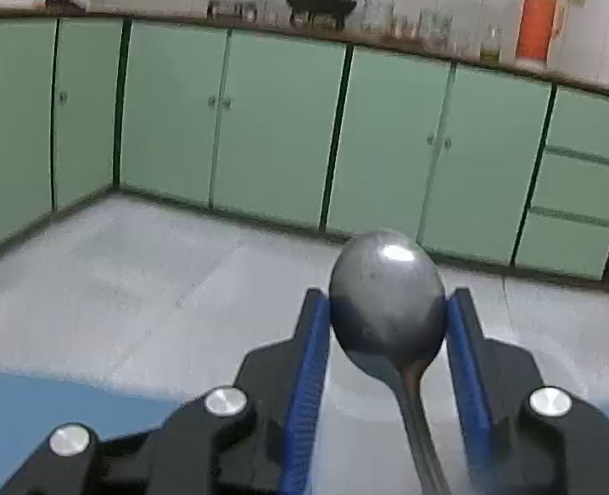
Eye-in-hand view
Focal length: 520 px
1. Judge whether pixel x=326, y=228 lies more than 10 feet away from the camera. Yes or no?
No
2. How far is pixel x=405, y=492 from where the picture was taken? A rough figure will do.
1 foot
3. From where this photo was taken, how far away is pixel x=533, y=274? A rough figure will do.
6 feet
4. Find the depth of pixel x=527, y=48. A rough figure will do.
5 feet
